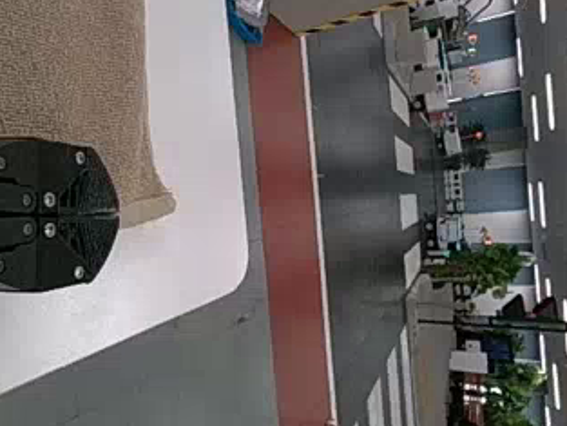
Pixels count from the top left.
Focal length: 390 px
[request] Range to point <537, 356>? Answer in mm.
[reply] Approximately 12510 mm.
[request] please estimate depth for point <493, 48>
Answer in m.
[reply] It's 12.687 m away.
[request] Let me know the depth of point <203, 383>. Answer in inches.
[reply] That's 61.8 in.
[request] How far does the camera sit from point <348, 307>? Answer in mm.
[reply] Its depth is about 3522 mm.
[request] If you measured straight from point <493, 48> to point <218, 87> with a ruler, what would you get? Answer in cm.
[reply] It's about 1480.8 cm.
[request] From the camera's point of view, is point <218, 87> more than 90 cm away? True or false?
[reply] False
